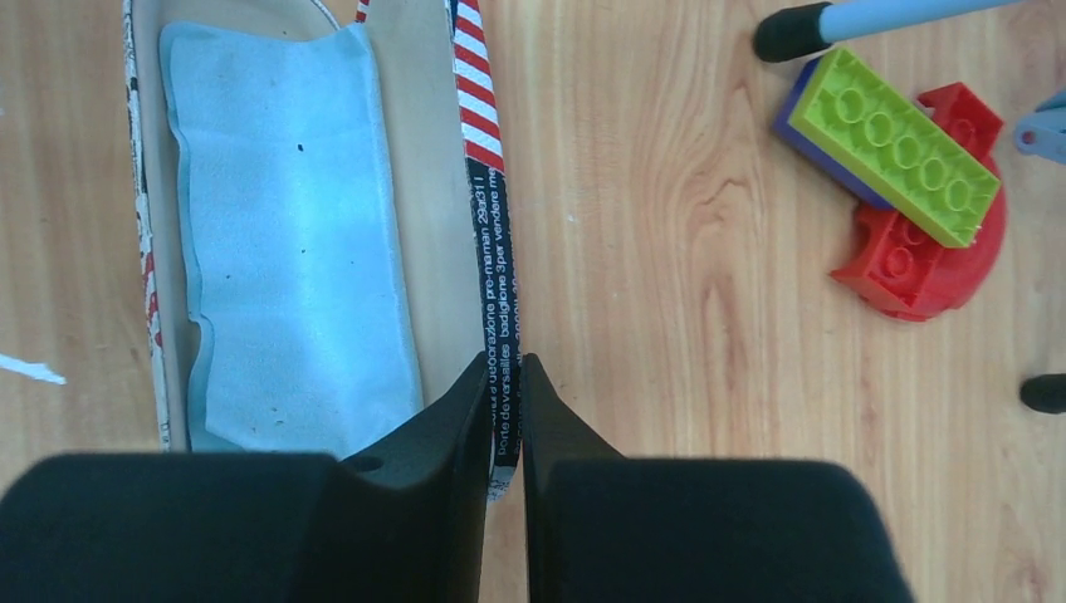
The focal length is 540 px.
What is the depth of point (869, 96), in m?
0.212
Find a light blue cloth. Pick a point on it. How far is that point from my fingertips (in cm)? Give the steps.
Where the fingertips would meet: at (506, 369), depth ~ 14.9 cm
Light blue cloth: at (304, 383), depth ~ 16.6 cm
Ahead = object depth - fingertip depth = 16.6 - 14.9 = 1.7 cm
Right of the fingertips ~ -6.3 cm
Down from the fingertips ~ 0.7 cm
Total distance = sqrt(ahead**2 + right**2 + down**2) = sqrt(1.7**2 + (-6.3)**2 + 0.7**2) = 6.6 cm
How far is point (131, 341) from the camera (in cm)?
17.1
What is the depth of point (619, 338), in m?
0.218
